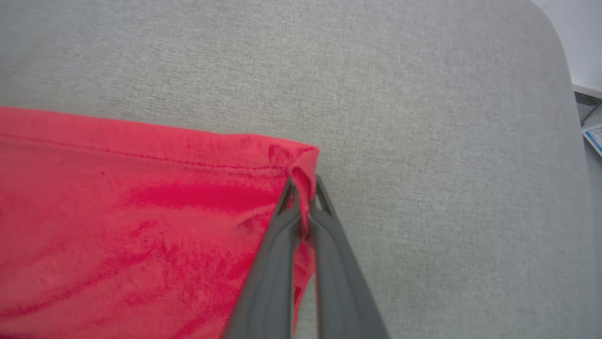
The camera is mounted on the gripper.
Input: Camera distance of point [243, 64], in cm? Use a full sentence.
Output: The camera sees point [243, 64] at a depth of 18.9 centimetres.
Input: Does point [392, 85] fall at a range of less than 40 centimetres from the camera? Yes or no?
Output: yes
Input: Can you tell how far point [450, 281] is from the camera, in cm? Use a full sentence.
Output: Looking through the camera, point [450, 281] is about 16.4 centimetres away.
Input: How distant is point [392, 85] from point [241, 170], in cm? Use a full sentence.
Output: A string stretched from point [241, 170] to point [392, 85] would measure 14.4 centimetres.
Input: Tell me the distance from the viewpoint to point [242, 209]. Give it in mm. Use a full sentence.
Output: Point [242, 209] appears at a camera distance of 154 millimetres.
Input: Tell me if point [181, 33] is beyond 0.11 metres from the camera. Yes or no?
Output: yes
